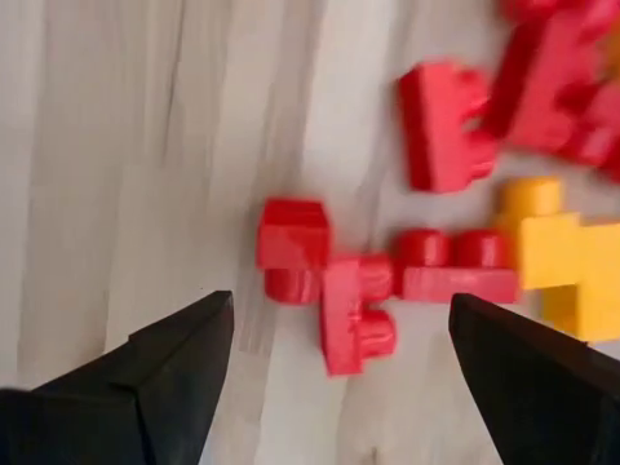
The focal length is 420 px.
Prompt: how much do we shift the wrist sideways to center the fingers on the yellow block near (603, 309)
A) right by 14.9 cm
B) left by 14.9 cm
Response: A)

Prompt: Does the TCP fall short of the yellow block near (603, 309) after 7.3 cm along its heading?
A) No
B) Yes
Response: B)

Prompt: In the gripper frame, how far must I translate up or down so I'm aligned with the yellow block near (603, 309)?
A) down by 6.1 cm
B) up by 6.1 cm
Response: A)

Prompt: how far sideways is the red block near (442, 89) from the tool tip
A) left by 5.3 cm
B) right by 5.3 cm
Response: B)

Prompt: How far forward, along the gripper's axis, is the red block near (442, 89) from the tips of the jaws?
A) 2.5 cm
B) 24.7 cm
C) 5.3 cm
D) 11.5 cm
Response: D)

Prompt: Does pointing the jaws straight at the red block near (442, 89) require an upward or a downward shift in the gripper camera image?
A) down
B) up
Response: B)

